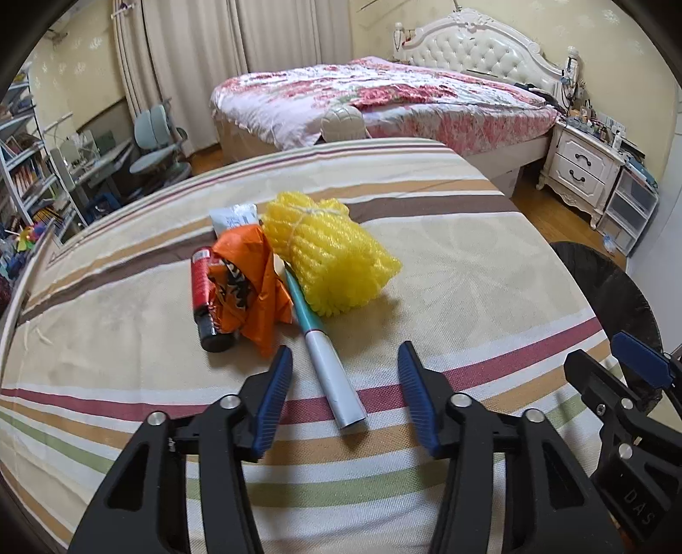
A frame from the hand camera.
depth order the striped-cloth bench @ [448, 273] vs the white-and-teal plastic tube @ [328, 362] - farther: The striped-cloth bench.
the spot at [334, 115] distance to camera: 0.429 metres.
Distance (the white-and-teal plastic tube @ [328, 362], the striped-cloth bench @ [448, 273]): 0.098 metres.
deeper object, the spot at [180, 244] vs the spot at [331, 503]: The spot at [180, 244].
